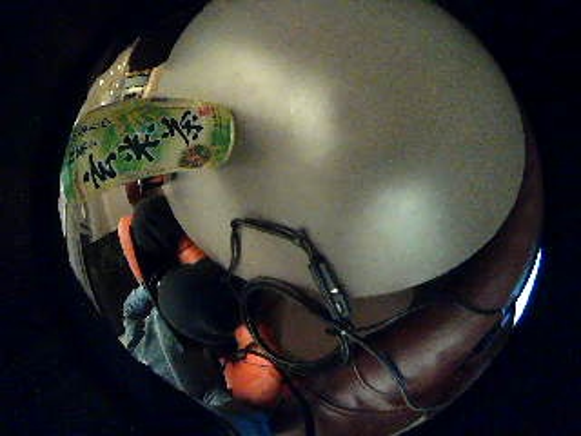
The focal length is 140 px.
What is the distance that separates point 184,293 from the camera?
0.461ft

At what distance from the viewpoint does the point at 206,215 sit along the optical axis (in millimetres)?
184

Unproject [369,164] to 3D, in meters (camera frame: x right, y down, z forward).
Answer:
(0.044, -0.027, 0.072)

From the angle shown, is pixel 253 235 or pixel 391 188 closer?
pixel 391 188

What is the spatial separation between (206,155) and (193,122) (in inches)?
1.20

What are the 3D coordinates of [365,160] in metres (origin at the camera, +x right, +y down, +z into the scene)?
(0.042, -0.029, 0.072)

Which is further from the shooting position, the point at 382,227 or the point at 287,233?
the point at 287,233

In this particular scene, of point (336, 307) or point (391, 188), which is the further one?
point (336, 307)

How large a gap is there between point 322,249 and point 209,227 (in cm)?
17.5

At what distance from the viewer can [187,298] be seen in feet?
0.450

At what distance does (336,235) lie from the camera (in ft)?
0.309

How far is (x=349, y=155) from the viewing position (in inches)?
2.99

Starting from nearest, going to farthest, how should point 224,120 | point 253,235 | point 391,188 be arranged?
point 391,188 < point 224,120 < point 253,235

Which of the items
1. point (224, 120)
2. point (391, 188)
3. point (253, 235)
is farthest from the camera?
point (253, 235)

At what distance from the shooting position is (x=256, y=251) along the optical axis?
0.475 feet

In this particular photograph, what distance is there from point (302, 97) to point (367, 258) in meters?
0.123

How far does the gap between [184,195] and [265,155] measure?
21.7cm

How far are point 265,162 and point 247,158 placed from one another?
22mm

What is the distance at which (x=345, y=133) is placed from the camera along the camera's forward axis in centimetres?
7.3

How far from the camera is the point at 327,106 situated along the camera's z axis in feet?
0.239

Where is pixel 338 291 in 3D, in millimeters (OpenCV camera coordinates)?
(35, 66, 98)

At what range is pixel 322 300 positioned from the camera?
118mm

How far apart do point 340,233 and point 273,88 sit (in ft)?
0.407
